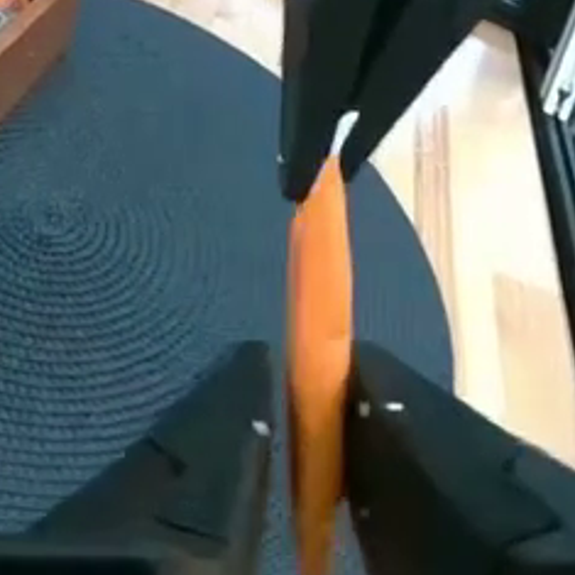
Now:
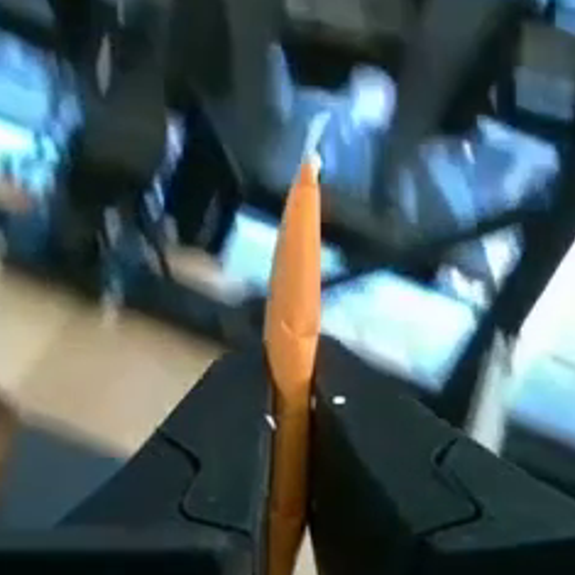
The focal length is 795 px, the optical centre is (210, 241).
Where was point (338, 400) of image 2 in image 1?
on the gripper
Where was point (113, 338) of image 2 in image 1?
out of view
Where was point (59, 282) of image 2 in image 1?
out of view
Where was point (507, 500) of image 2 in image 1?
on the gripper
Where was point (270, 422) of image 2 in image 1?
on the gripper
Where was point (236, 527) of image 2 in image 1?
on the gripper
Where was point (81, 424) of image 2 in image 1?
out of view
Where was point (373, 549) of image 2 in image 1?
on the gripper
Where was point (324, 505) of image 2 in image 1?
on the gripper
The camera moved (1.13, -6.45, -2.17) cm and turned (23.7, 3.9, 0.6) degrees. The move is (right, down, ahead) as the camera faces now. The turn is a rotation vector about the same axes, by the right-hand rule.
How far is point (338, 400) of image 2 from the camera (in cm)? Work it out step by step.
In image 1: it moves with the camera, so can't triangulate
Estimated depth ≈ 8.4 cm
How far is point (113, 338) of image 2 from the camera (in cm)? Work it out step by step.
In image 1: out of view, so can't triangulate
Estimated depth ≈ 64.2 cm
